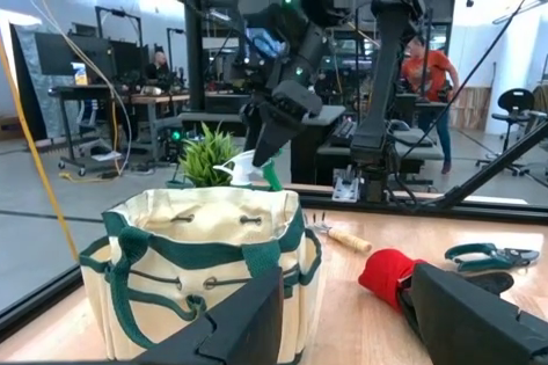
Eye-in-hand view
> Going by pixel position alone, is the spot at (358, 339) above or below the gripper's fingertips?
below
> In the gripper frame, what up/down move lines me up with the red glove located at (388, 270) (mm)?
155 millimeters down
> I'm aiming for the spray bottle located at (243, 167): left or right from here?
left
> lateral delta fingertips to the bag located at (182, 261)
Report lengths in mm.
97 millimeters left
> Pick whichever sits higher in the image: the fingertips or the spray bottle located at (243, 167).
the spray bottle located at (243, 167)
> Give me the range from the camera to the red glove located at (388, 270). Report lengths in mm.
432 millimeters
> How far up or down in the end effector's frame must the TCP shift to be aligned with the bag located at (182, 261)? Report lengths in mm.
63 millimeters down
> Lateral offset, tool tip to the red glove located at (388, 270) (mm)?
79 millimeters right
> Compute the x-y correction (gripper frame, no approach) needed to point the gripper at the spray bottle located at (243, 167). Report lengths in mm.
96 millimeters left / 54 millimeters down
